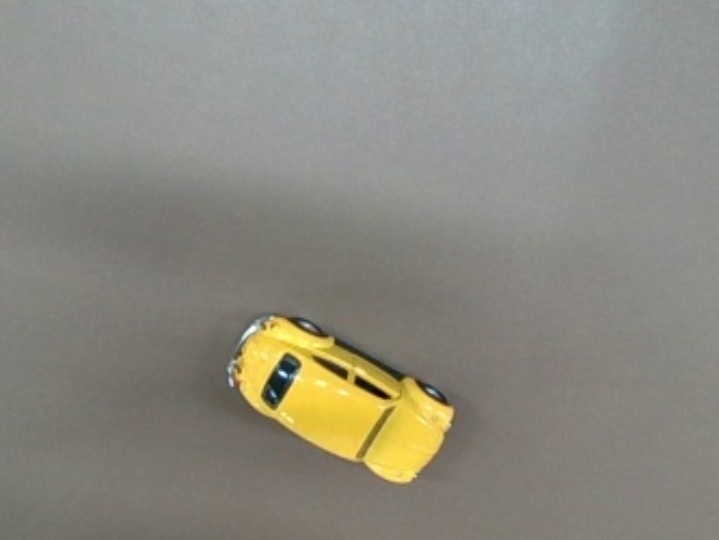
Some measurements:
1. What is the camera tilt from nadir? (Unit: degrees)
13
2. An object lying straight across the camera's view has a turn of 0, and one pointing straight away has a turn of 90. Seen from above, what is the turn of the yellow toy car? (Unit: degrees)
32
